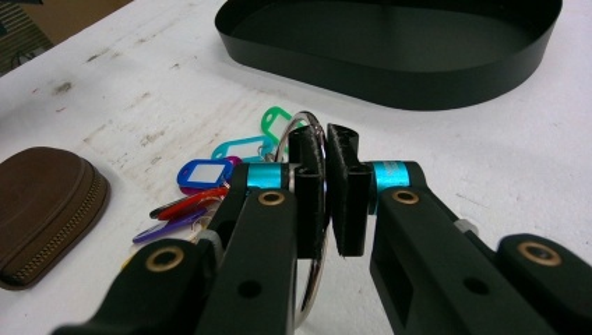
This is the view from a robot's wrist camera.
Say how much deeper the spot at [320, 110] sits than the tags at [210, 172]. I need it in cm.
About 3 centimeters.
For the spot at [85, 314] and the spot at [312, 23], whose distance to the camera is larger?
The more distant is the spot at [312, 23].
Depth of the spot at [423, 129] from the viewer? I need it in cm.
19 centimeters or so.
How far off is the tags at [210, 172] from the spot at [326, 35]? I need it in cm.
That's roughly 18 centimeters.
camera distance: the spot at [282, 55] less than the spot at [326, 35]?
yes
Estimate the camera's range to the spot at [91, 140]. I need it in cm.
Its depth is about 28 centimeters.
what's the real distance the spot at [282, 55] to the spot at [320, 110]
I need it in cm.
roughly 6 centimeters
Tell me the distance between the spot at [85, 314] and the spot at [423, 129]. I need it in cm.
I'd say 22 centimeters.
